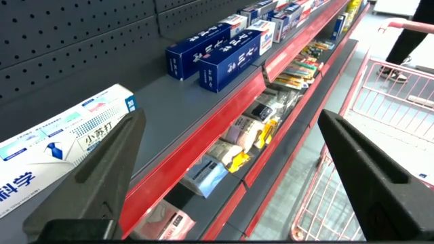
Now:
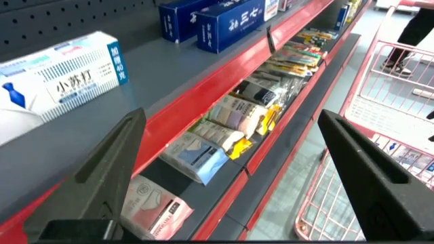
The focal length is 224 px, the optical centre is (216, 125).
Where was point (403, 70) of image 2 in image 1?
[399, 76]
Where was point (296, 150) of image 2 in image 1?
[293, 156]
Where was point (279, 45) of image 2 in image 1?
[274, 77]
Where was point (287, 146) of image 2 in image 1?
[285, 153]
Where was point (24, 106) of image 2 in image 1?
[61, 158]
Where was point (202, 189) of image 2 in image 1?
[203, 201]
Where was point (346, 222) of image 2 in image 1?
[340, 228]
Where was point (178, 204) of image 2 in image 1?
[181, 217]
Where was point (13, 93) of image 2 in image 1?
[54, 150]
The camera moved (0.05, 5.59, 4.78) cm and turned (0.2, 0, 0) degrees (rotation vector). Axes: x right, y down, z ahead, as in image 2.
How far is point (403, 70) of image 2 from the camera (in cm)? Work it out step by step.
Match in image 1: (399, 76)
Lens distortion: small
Corrected for the turn = (399, 76) rotated by (-0.2, 0, 0) degrees = (399, 77)
Shift in y = 77 - 70 = 7 px, too small to triangulate
Estimated depth ≈ 198.6 cm
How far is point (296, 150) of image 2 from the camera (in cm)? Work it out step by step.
Match in image 1: (293, 156)
Lens distortion: small
Corrected for the turn = (293, 156) rotated by (-0.2, 0, 0) degrees = (293, 157)
Shift in y = 157 - 150 = 7 px, too small to triangulate
Estimated depth ≈ 129.8 cm
